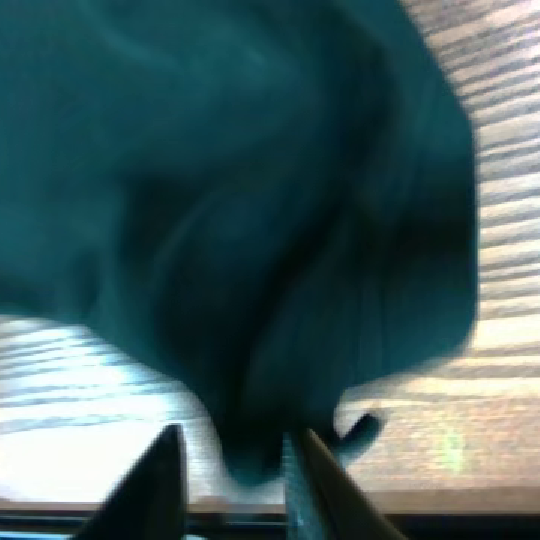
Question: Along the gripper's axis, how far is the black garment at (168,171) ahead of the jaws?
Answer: 113mm

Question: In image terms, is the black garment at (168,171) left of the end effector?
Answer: Yes

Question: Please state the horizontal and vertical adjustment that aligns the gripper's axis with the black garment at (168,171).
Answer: Left by 30mm, up by 28mm

